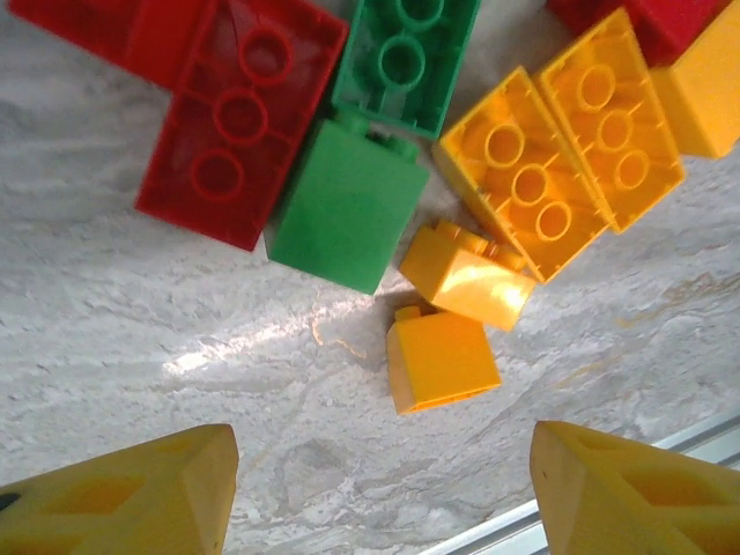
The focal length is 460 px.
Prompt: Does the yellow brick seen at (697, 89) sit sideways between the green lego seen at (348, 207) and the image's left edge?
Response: No

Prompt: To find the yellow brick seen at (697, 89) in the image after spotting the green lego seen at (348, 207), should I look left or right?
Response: Right

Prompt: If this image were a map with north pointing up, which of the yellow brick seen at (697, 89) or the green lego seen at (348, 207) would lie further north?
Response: The yellow brick

